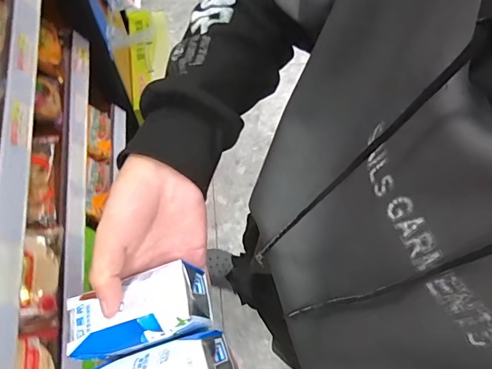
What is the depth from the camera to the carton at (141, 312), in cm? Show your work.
Edge pixels: (68, 332), (208, 290)
Physical span across the line of sight ≈ 10.8 cm
Span in pixels = √((208 − 68)² + (332 − 290)²) = 146 px
Focal length ≈ 420 px
Distance = focal length × physical span / span in pixels = 420 × 10.8 / 146 = 31.1 cm
